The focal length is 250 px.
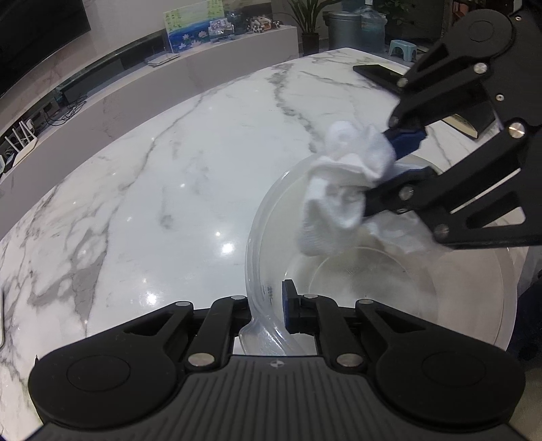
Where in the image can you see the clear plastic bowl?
(474, 305)

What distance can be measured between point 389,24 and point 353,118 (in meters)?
2.24

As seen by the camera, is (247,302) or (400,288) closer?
(247,302)

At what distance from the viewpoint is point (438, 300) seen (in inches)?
6.58

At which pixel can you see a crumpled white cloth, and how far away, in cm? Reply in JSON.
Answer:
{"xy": [342, 190], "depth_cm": 12.5}

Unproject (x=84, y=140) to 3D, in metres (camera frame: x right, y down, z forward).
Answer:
(-0.970, -0.432, 0.958)

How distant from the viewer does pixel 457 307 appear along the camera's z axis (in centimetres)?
16.0

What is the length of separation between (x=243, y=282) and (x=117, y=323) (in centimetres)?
12.3

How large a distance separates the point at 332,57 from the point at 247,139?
39.8cm

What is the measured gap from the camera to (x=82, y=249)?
0.24 meters

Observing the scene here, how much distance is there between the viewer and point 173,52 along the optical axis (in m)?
1.13

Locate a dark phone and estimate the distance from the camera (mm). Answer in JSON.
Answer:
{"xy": [376, 75], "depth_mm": 392}

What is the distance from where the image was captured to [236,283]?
0.20 metres

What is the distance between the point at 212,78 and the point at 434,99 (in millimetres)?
1413

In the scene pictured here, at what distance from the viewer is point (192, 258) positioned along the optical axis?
216 millimetres

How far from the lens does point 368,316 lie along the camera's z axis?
3.40 inches

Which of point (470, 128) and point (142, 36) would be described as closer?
point (470, 128)

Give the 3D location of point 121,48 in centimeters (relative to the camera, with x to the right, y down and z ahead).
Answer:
(-87.4, -100.4, 96.3)

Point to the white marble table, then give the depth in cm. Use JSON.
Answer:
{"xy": [169, 204], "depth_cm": 26.0}

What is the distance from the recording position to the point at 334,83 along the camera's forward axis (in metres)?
0.40

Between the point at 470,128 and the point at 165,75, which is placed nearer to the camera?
the point at 470,128
